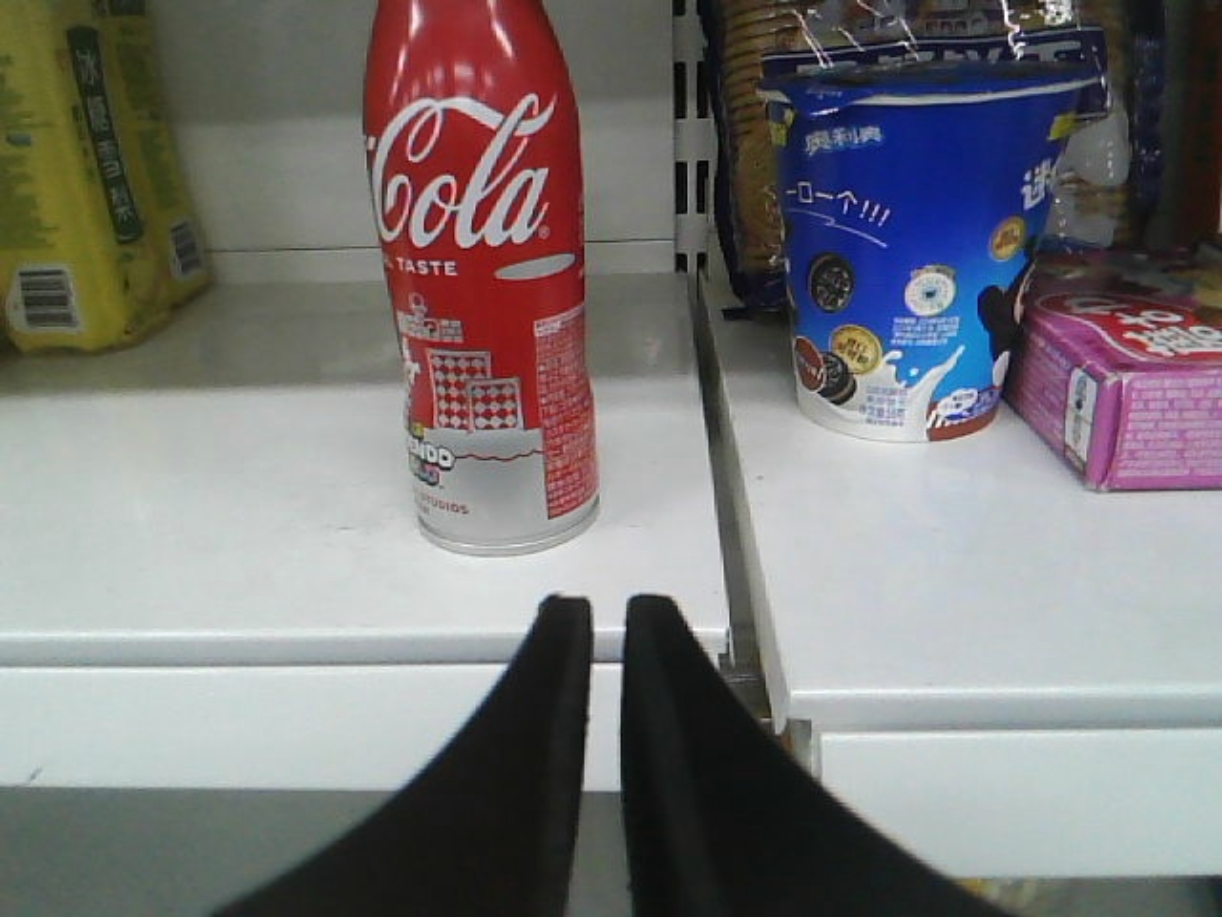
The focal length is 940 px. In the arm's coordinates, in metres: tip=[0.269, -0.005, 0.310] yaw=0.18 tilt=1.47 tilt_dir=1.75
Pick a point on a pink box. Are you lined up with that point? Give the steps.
Pink box: pixel (1127, 373)
Spot straight below the gripper: (611, 664)
Error right in the image ≈ 0.139 m
Error up in the image ≈ 0.138 m
Image right, in the arm's axes = (cos(yaw), sin(yaw)) = (cos(0.18), sin(0.18)) = (0.984, 0.179)
Image up, in the arm's axes = (-sin(yaw), cos(yaw)) = (-0.179, 0.984)
Move = error right × image right + error up × image up = 0.139 × (0.984, 0.179) + 0.138 × (-0.179, 0.984) = (0.112, 0.161) m
Goal = tip + move = (0.269, -0.005) + (0.112, 0.161) = (0.381, 0.156) m
Length of the move = √(0.112² + 0.161²) = 0.196 m
Lined up (within 0.02 m)? 0.196 ≥ 0.02, so no
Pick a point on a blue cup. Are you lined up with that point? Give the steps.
Blue cup: pixel (898, 249)
Spot straight below the gripper: (611, 664)
Error right in the image ≈ 0.085 m
Error up in the image ≈ 0.174 m
Image right, in the arm's axes = (cos(yaw), sin(yaw)) = (cos(0.18), sin(0.18)) = (0.984, 0.179)
Image up, in the arm's axes = (-sin(yaw), cos(yaw)) = (-0.179, 0.984)
Move = error right × image right + error up × image up = 0.085 × (0.984, 0.179) + 0.174 × (-0.179, 0.984) = (0.052, 0.186) m
Goal = tip + move = (0.269, -0.005) + (0.052, 0.186) = (0.321, 0.181) m
Length of the move = √(0.052² + 0.186²) = 0.193 m
Lined up (within 0.02 m)? 0.193 ≥ 0.02, so no
